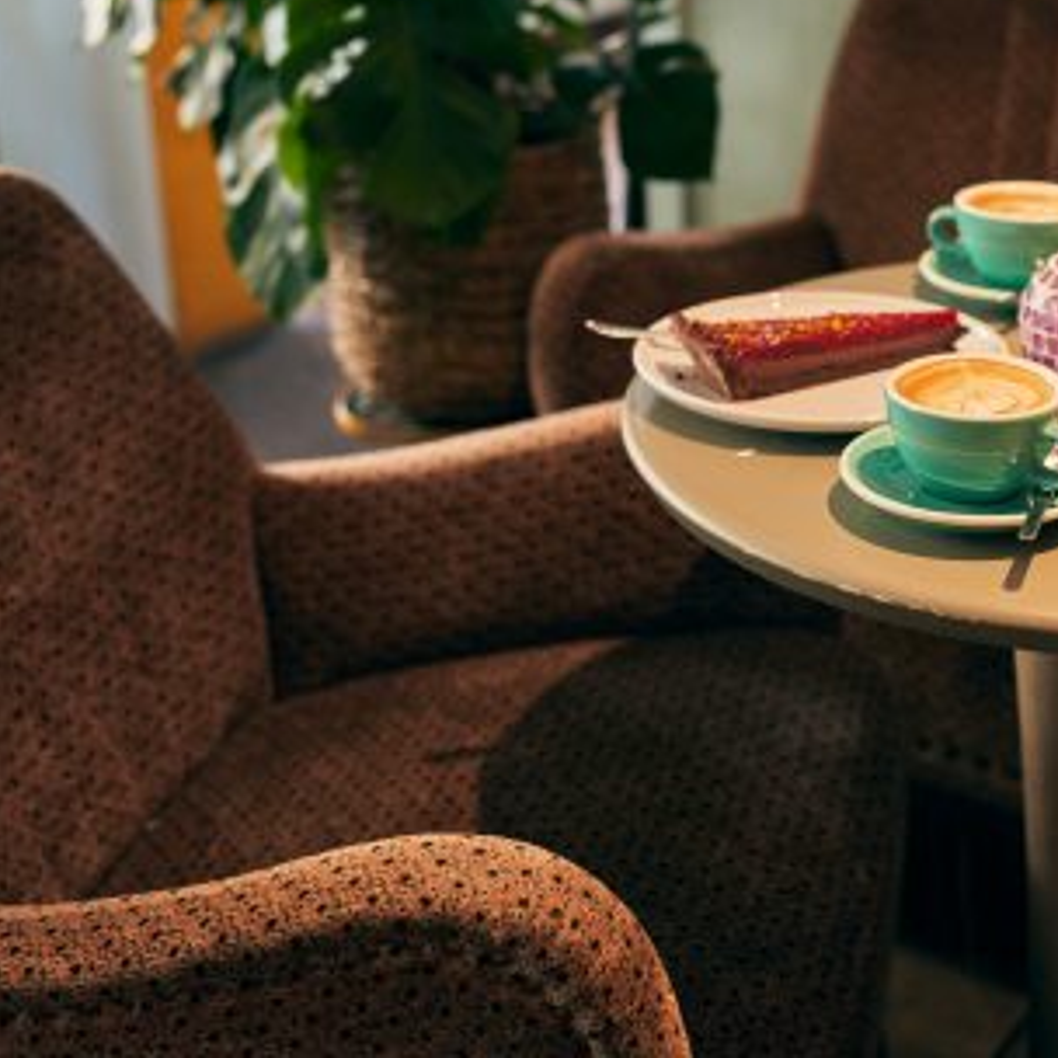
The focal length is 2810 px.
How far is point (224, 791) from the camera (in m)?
1.562
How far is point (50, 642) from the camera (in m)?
1.509
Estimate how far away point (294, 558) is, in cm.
168.1
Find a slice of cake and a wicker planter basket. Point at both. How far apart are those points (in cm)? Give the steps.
Slice of cake: pixel (809, 346), depth ≈ 155.3 cm
Wicker planter basket: pixel (454, 294), depth ≈ 253.1 cm
Difference across the image ≈ 32.4 cm
Depth difference = 253.1 - 155.3 = 97.8 cm
Distance = sqrt(difference across the image^2 + depth difference^2) = sqrt(32.4^2 + 97.8^2) = 103.0 cm
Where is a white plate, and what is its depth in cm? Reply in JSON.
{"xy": [802, 401], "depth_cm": 153.4}
